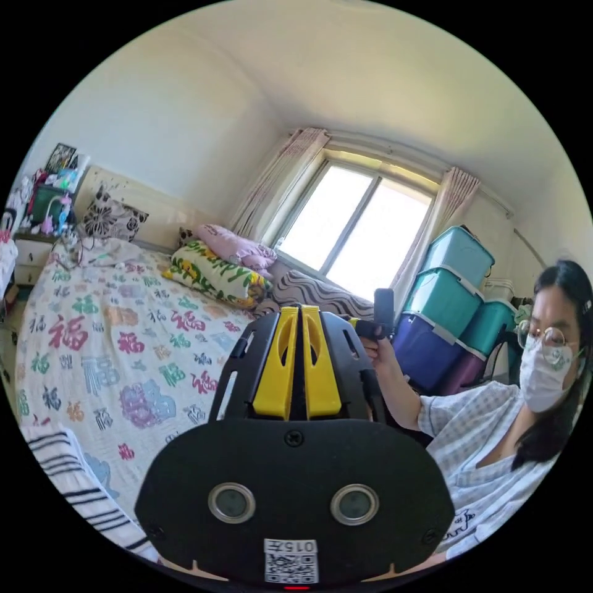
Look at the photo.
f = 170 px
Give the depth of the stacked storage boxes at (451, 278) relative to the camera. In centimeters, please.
75.8 centimeters
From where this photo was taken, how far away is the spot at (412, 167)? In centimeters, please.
131.3 centimeters
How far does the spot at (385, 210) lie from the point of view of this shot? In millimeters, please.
1665 millimeters
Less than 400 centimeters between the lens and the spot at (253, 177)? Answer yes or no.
Yes
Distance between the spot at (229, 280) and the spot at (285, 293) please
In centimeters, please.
49.8 centimeters
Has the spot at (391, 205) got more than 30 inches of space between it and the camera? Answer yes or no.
Yes
